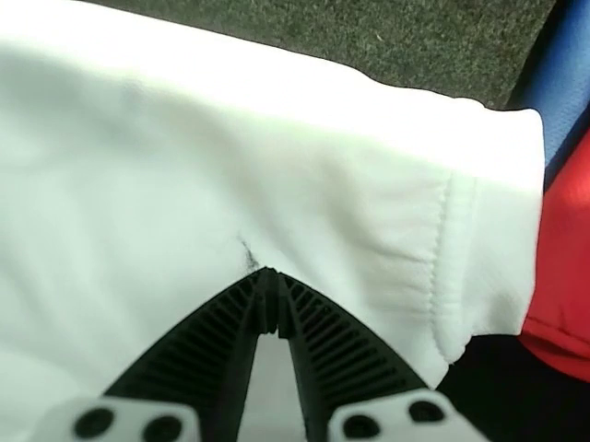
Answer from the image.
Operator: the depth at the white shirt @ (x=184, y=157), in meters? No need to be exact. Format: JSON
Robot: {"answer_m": 0.14}
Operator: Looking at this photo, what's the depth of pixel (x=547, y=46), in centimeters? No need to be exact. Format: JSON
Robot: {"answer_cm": 14}
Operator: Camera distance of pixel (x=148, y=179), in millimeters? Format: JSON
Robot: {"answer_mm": 143}
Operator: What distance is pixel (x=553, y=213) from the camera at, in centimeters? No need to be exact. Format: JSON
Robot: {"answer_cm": 12}
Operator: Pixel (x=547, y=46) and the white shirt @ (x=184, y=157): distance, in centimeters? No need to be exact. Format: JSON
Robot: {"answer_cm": 13}
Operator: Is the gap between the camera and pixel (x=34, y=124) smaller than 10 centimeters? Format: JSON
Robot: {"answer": false}
